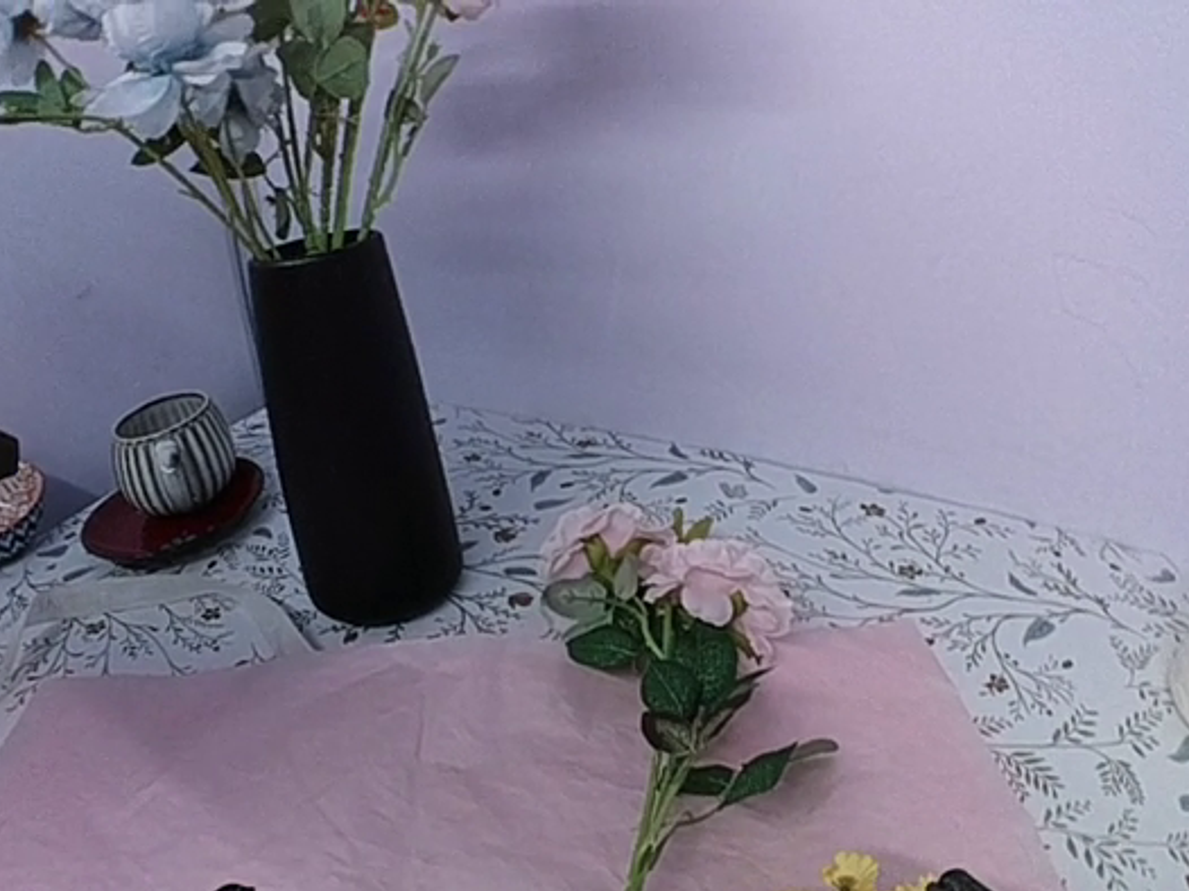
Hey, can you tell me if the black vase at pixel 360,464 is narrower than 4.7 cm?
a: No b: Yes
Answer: a
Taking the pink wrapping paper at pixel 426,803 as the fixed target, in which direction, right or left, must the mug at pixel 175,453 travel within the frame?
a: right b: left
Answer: a
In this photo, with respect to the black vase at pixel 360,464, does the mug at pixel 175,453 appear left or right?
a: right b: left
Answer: b
